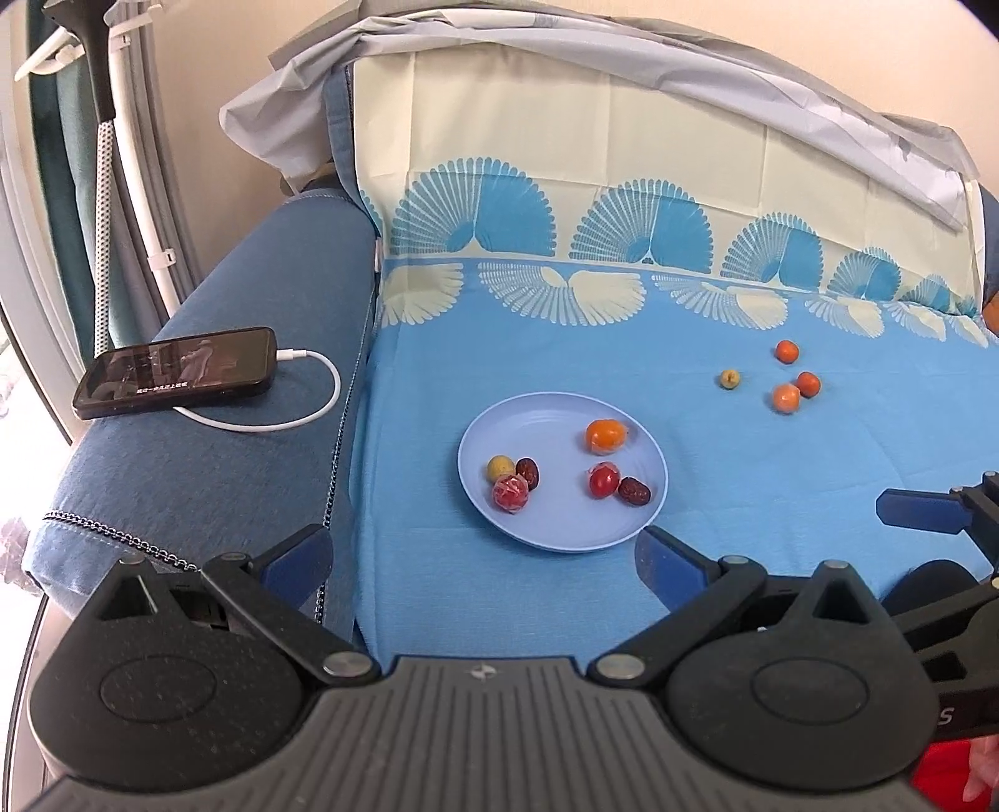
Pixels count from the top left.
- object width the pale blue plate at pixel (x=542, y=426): 19.9 centimetres
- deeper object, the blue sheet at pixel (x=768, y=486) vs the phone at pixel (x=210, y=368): the blue sheet
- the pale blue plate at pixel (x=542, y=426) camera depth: 48.3 centimetres
